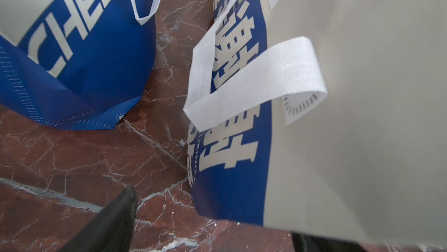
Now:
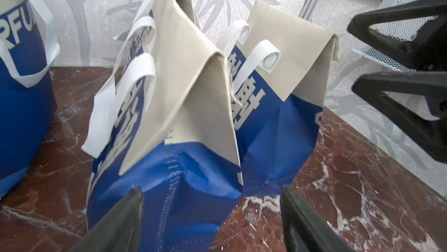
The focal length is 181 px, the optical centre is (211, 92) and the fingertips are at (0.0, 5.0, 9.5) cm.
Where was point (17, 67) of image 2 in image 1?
[134, 0]
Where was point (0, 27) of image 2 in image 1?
out of view
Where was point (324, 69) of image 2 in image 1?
out of view
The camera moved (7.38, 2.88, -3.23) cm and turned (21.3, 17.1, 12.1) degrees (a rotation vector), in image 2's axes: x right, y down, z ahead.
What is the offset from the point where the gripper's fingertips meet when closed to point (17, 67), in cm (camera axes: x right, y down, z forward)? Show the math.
Match in image 1: (134, 0)
Lens distortion: small
Corrected for the turn = (134, 0) rotated by (-21.3, -17.1, -12.1) degrees = (58, 89)
Parallax in x = 58 - 17 = 41 px
Pixels from centre = 58 - 211 = -153 px
Depth = (focal length * move right - pixels from centre * move ahead) / parallax = (181 * 7.38 - (-153) * (-3.23)) / 41 = (1335.78 - 494.19) / 41 = 841.59 / 41 = 20.5 cm
Right of the camera ~ -22.1 cm
Down from the camera ~ -2.7 cm
Offset = (right, down, depth) - fingertips = (-22.1, -2.7, 20.5) - (0.0, 5.0, 9.5) = (-22.1, -7.7, 11.0) cm
If I closed now, would that point be between the fingertips? no
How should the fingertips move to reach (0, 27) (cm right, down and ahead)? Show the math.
Match in image 1: out of view, so can't triangulate
Depth by eye ~ 18.7 cm
Right of the camera ~ -21.9 cm
Down from the camera ~ -6.3 cm
Offset = (right, down, depth) - fingertips = (-21.9, -6.3, 18.7) - (0.0, 5.0, 9.5) = (-21.9, -11.3, 9.2) cm
If I closed now, would that point be between the fingertips? no
